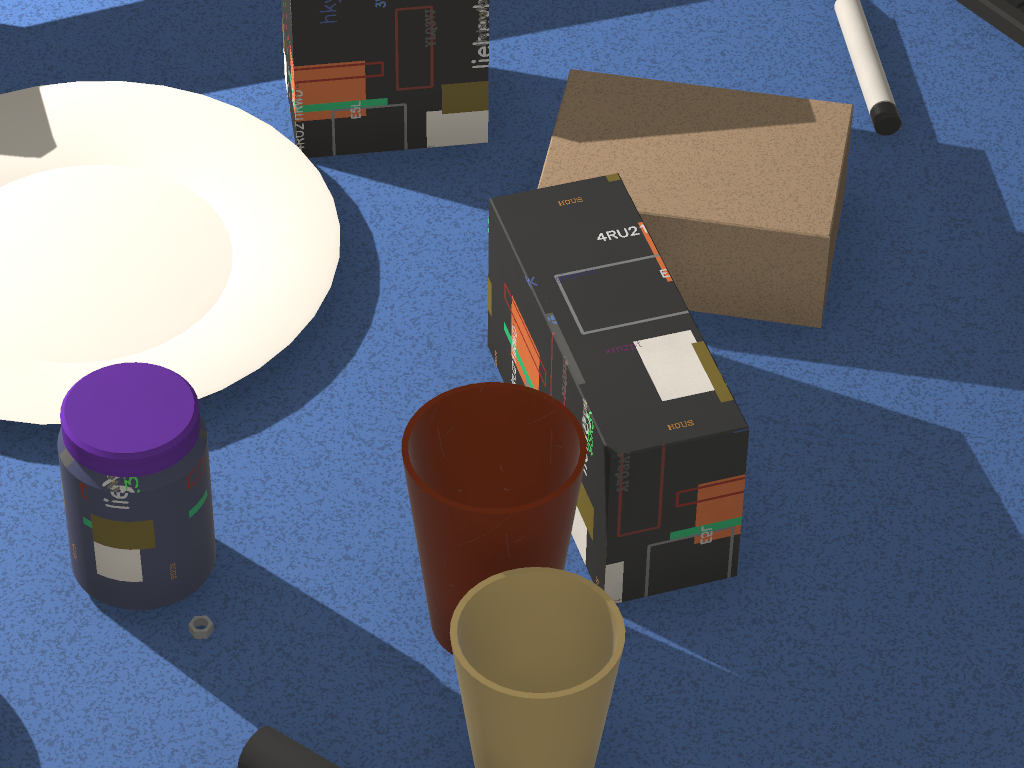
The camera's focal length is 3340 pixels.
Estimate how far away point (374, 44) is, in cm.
170.5
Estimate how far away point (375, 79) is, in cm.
172.1
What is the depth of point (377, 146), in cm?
175.2
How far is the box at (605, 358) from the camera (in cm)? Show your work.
Physical size ~ 20.6 cm
Endpoints: (530, 190), (705, 582)
Apparent size = sqrt((705 - 530)**2 + (582 - 190)**2) = 429 px
Distance = focal length * physical size / apparent size = 3340 * 20.6 / 429 = 160.4 cm
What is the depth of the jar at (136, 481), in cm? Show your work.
Physical size ~ 11.4 cm
Endpoints: (123, 363), (152, 608)
Apparent size = sqrt((152 - 123)**2 + (608 - 363)**2) = 247 px
Distance = focal length * physical size / apparent size = 3340 * 11.4 / 247 = 154.2 cm
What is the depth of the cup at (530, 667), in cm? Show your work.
Physical size ~ 6.7 cm
Endpoints: (456, 667), (618, 667)
Apparent size = 618 - 456 = 162 px
Distance = focal length * physical size / apparent size = 3340 * 6.7 / 162 = 138.1 cm
